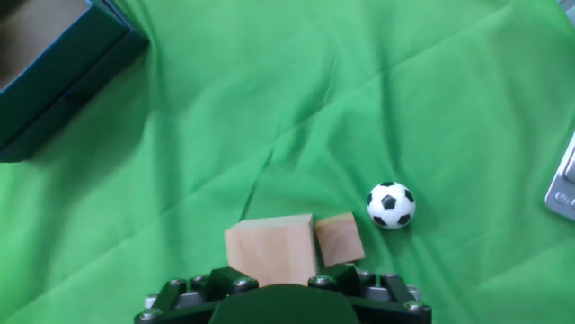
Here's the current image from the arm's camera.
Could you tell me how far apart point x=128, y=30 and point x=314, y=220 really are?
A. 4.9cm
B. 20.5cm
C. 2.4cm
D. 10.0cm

B

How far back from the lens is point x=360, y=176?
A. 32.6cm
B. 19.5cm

A

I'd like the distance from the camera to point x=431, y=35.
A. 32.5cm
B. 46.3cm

A

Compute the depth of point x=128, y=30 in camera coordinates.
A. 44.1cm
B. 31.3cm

B

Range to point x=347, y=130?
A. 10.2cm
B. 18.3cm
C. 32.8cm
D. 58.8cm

C

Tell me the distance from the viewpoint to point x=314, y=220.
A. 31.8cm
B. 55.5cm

A

